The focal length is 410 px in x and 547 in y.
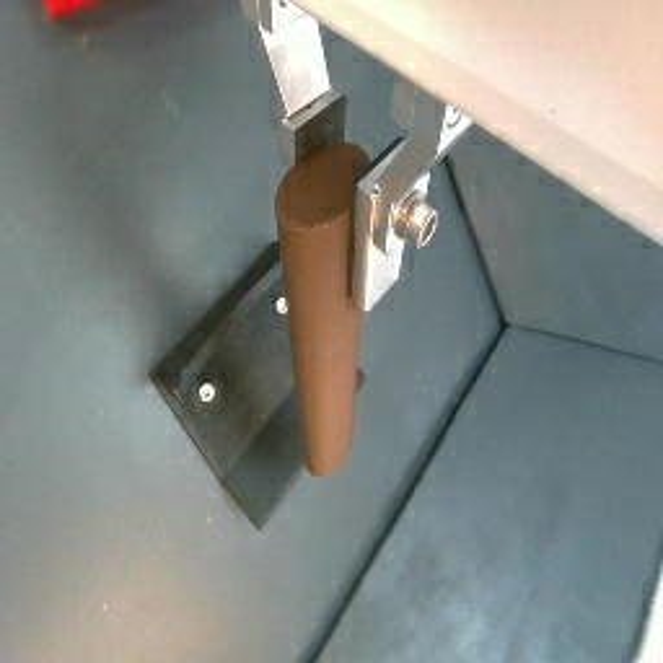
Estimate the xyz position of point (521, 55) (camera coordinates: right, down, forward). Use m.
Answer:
(0.033, -0.035, 0.067)

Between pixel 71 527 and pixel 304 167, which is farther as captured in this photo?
pixel 71 527

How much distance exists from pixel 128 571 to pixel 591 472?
0.42 meters

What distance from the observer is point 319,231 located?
0.12 m

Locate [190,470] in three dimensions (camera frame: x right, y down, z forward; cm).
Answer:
(-9.5, 7.4, 28.6)

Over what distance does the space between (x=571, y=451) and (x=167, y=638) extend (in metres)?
0.39

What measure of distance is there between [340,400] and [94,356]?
0.17 m

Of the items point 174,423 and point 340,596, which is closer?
point 174,423

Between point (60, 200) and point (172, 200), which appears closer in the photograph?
point (60, 200)

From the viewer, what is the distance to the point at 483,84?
7.2cm

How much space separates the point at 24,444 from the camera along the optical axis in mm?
235

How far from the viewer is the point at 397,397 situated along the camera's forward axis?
0.39 metres

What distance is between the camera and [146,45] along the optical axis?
0.883ft

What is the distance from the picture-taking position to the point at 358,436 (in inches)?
14.47

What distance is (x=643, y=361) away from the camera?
45.8 cm

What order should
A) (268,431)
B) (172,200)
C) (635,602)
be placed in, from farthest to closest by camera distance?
(635,602) → (268,431) → (172,200)

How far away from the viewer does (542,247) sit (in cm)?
43.7

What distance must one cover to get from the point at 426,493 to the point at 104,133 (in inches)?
13.71

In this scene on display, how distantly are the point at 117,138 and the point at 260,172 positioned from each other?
100 millimetres

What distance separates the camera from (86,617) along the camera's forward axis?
25.2cm

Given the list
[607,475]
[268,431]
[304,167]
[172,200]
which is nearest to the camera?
[304,167]

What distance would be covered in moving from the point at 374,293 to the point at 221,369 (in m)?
0.18

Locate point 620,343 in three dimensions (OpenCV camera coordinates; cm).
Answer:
(33.9, 1.0, 45.8)
